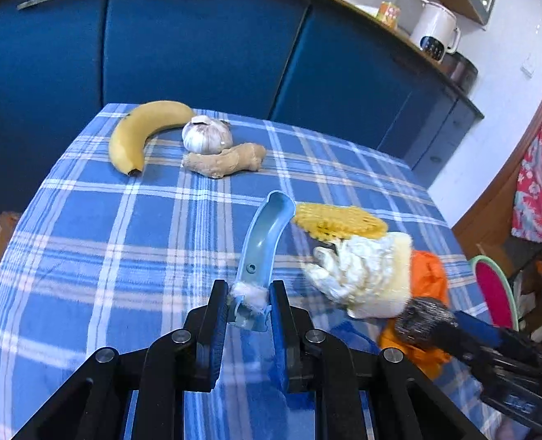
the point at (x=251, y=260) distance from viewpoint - 5.4 inches
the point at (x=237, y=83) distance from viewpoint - 18.6 inches
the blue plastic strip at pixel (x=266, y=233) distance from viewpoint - 6.0 inches
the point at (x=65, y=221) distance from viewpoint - 6.2 inches
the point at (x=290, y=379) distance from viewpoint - 2.5 inches
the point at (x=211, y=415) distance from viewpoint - 4.3 inches
